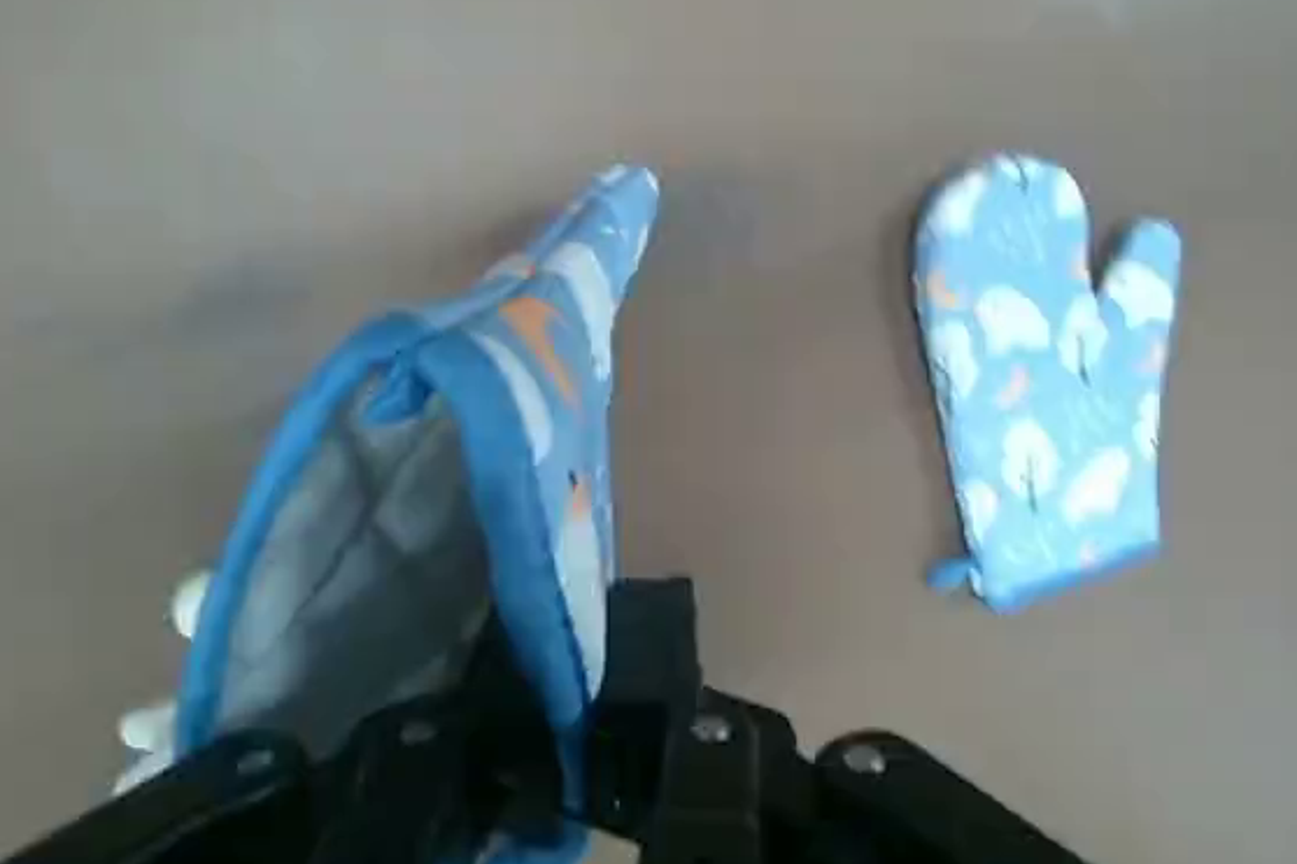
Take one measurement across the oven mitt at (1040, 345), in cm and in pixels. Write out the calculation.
Physical size ≈ 25.9 cm
Endpoints: (1021, 603), (1054, 165)
Apparent size = sqrt((1054 - 1021)^2 + (603 - 165)^2) = 439 px
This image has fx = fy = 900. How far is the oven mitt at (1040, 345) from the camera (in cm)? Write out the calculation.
Depth = focal length * physical size / apparent size = 900 * 25.9 / 439 = 53.1 cm
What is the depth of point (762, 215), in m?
0.467
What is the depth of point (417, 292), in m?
0.430
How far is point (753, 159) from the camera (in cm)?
46.0
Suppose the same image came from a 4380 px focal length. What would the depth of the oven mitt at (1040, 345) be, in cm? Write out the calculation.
Depth = focal length * physical size / apparent size = 4380 * 25.9 / 439 = 258.4 cm
